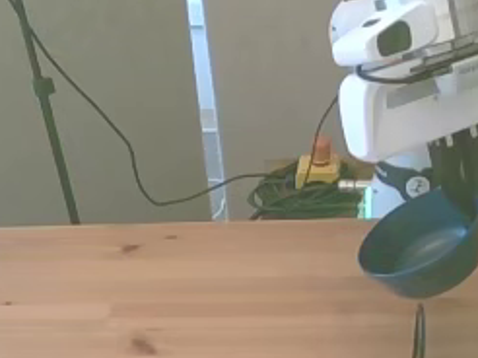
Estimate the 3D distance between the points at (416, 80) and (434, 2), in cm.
6.5
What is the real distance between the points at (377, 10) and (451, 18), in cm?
6.6
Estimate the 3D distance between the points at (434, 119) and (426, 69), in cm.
4.3
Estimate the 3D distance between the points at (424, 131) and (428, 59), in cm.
6.0
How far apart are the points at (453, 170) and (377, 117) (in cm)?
9.5
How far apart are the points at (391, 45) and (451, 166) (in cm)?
12.8
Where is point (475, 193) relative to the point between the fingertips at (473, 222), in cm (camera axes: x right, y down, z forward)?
-0.3, -2.5, -2.0
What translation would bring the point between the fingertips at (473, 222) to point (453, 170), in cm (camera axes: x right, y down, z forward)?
-2.5, -4.5, -3.4
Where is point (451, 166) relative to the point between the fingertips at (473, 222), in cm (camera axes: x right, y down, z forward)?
-2.7, -4.8, -3.6
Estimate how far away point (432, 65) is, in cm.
64.5
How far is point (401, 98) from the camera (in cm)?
64.8
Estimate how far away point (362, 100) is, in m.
0.626
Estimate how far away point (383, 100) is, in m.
0.639
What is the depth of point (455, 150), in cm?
68.5
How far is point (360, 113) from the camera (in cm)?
63.1
